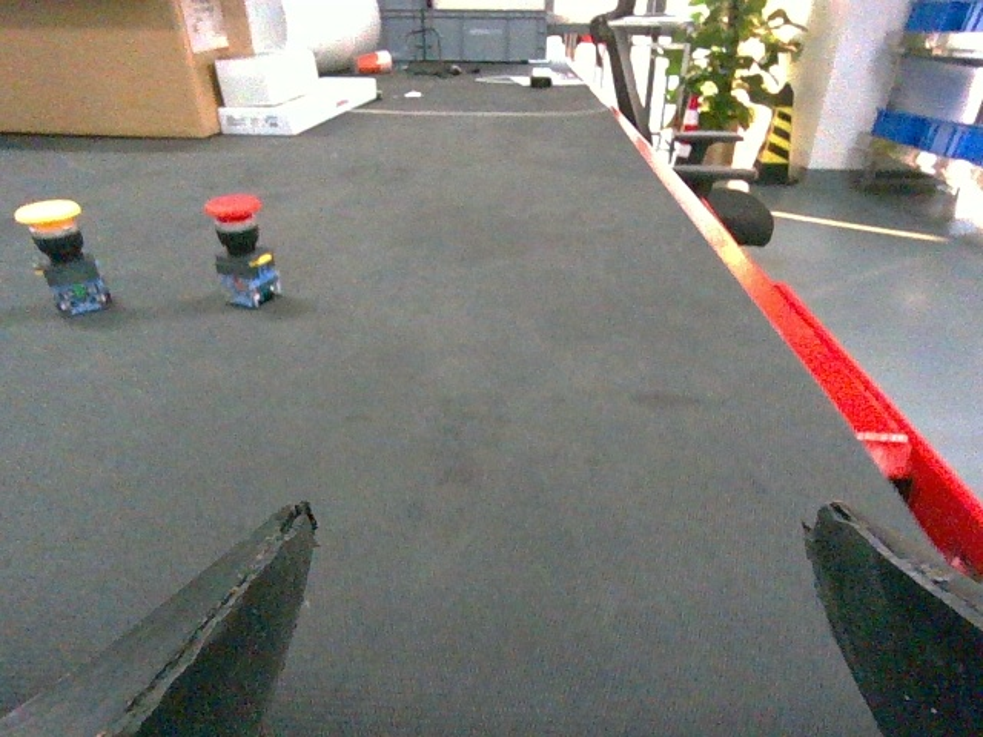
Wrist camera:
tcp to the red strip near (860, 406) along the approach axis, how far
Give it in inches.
10.0 inches.

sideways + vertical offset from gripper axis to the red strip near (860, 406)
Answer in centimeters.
21.3 centimeters to the right and 13.6 centimeters down.

